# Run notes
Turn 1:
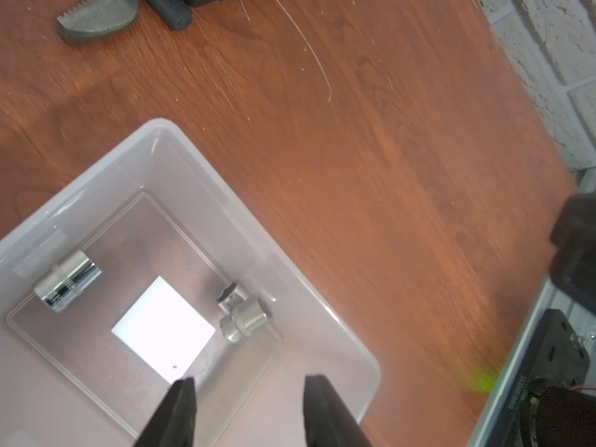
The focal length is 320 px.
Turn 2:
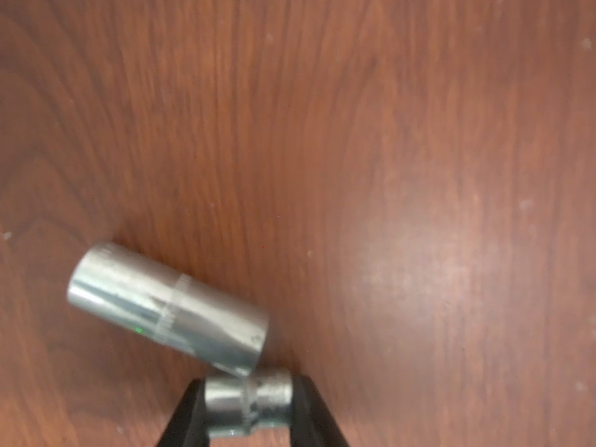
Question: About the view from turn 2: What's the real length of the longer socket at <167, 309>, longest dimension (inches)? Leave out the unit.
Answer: 1.9

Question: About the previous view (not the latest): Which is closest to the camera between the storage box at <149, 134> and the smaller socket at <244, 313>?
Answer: storage box

